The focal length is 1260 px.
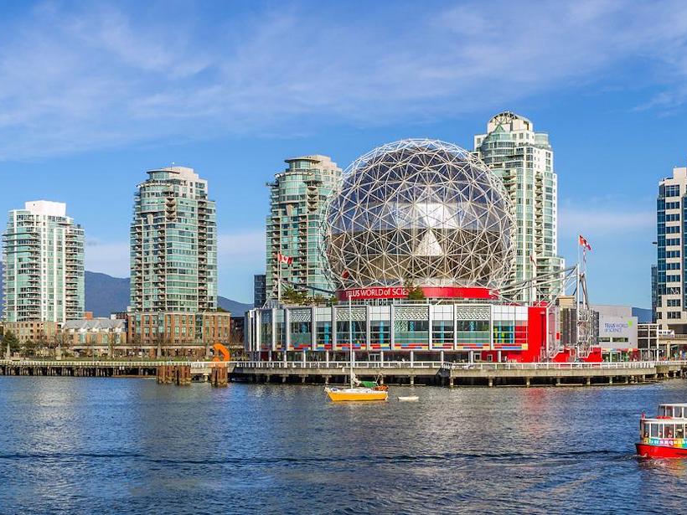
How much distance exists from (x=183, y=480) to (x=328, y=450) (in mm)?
13361

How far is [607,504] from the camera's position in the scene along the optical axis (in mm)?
59326

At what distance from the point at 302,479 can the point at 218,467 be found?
6868 millimetres

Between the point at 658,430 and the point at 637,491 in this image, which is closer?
the point at 637,491

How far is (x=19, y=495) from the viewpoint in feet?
207

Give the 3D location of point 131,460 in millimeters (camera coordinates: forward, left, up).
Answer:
(75739, 12789, -12208)

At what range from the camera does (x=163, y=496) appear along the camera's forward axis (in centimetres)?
6210

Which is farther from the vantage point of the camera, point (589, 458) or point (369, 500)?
point (589, 458)

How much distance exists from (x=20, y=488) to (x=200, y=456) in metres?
14.0

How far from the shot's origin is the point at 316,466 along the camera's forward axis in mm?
71819

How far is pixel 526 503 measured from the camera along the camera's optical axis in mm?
59372

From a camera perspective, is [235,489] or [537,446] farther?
[537,446]

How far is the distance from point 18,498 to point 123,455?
53.2 ft

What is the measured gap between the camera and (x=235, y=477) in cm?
6796

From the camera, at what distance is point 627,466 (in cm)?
7119

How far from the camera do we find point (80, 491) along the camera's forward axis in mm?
64242

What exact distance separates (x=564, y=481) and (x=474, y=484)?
16.1 ft

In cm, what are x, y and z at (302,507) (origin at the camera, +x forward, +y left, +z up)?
(5882, 190, -1172)

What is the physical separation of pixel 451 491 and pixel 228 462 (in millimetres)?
16456

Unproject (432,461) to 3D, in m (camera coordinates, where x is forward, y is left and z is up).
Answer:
(72.92, -5.18, -11.86)

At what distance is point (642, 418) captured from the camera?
76.0 m
